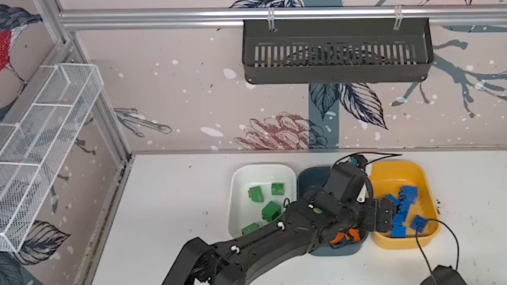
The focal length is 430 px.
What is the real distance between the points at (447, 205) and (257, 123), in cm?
56.3
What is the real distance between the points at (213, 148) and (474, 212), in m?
0.749
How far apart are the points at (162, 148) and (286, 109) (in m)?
0.395
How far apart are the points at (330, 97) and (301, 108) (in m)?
0.086
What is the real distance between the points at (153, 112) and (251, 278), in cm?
77.7
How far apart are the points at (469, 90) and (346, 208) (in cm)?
58.2
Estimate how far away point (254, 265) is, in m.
0.563
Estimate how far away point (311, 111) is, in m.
1.184
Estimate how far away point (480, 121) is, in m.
1.210
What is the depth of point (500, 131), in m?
1.224
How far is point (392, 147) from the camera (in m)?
1.272
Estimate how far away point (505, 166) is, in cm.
119.7
